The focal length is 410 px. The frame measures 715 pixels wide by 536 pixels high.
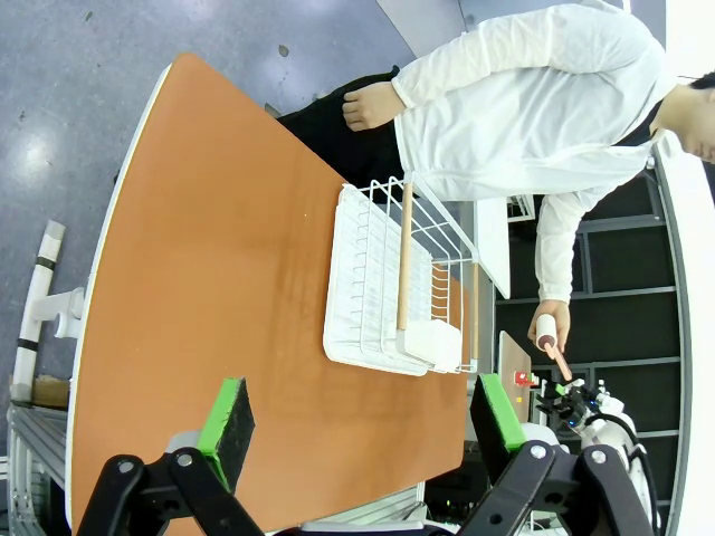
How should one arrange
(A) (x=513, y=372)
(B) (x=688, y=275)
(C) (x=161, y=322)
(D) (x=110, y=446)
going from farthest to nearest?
(B) (x=688, y=275) → (A) (x=513, y=372) → (C) (x=161, y=322) → (D) (x=110, y=446)

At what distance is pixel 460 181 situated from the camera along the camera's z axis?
864 mm

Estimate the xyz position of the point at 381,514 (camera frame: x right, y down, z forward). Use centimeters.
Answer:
(6.2, 61.1, 90.5)

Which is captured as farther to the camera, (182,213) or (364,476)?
(364,476)

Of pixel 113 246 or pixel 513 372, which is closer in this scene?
pixel 113 246

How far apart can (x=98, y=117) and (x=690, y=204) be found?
4.943 meters

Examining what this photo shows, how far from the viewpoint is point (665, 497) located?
2841mm

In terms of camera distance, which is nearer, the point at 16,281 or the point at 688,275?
the point at 16,281

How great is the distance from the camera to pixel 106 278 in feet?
1.121

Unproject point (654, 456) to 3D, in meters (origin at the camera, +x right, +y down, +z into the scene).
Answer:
(3.077, 1.888, 3.079)

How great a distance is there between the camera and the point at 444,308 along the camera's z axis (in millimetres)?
1118

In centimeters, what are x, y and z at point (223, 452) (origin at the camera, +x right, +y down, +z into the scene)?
(-3.9, 5.3, 10.7)

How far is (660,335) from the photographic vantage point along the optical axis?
134.16 inches

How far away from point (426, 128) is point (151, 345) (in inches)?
26.61

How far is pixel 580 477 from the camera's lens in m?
0.089

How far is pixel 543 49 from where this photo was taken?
61.8 cm

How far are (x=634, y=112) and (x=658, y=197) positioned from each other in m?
4.320

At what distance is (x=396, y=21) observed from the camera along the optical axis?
10.440 feet

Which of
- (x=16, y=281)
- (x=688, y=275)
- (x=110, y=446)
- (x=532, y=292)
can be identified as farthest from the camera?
(x=532, y=292)

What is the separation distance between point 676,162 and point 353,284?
467.6cm

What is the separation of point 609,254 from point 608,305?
1.976ft

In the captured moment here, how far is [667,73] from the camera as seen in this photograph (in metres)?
0.567

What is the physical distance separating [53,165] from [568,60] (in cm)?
138.9
